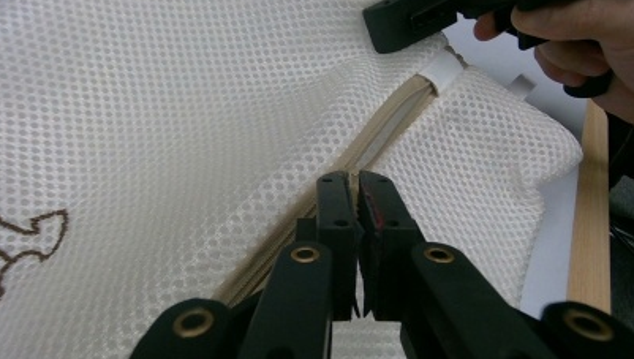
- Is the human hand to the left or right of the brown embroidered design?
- Right
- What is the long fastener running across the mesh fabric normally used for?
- It is used to open and close the fabric item.
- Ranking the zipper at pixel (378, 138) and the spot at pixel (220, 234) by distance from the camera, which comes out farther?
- I think the zipper at pixel (378, 138).
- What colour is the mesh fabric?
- White
